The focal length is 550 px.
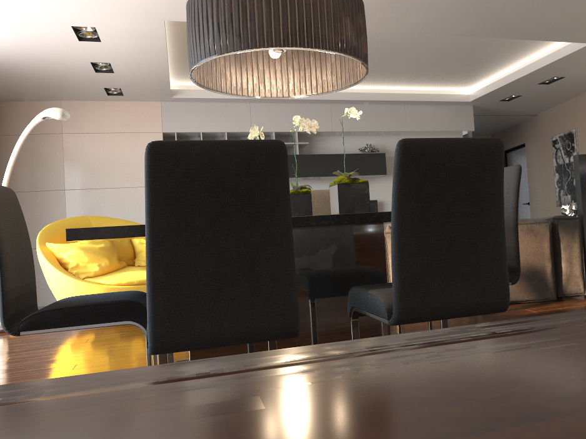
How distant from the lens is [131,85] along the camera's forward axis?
21.4 feet

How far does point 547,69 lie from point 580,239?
289 cm

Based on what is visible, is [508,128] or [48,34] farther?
[508,128]

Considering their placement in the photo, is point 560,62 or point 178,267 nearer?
point 178,267

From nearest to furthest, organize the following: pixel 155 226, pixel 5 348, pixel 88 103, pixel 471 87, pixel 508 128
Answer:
pixel 155 226
pixel 5 348
pixel 88 103
pixel 471 87
pixel 508 128

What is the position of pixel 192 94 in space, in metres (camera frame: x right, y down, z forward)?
(-1.27, -1.60, 7.21)

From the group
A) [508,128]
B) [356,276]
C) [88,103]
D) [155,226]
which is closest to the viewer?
[155,226]

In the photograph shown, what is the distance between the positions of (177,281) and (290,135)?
661 centimetres

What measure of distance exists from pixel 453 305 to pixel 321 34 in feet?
3.85

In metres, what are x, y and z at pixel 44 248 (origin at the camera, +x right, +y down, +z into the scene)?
(-2.16, 0.25, 5.14)

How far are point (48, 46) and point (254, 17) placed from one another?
3.75 m

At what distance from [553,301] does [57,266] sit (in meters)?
4.17

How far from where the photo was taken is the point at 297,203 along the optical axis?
245 centimetres

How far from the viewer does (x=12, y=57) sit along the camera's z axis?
215 inches

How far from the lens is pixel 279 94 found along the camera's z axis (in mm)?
2863

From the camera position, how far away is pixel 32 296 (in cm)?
239

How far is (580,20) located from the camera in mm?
4768

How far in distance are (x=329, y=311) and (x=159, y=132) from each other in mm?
5430

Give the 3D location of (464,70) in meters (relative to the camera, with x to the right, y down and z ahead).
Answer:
(2.24, -1.96, 6.96)

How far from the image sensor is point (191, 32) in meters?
2.34

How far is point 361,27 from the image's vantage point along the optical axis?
2.33 meters

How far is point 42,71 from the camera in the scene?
19.5 ft

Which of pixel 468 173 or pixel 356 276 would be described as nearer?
pixel 468 173
